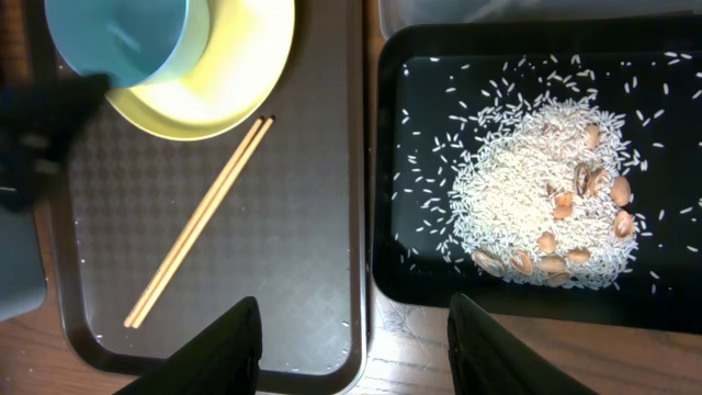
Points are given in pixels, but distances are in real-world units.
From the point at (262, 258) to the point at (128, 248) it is 136 mm.
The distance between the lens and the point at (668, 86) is 234 mm.
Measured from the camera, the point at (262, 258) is 308 mm away.
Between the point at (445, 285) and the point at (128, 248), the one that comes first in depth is the point at (445, 285).
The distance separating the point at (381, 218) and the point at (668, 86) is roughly 213 mm.
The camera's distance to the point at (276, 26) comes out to 269 mm.
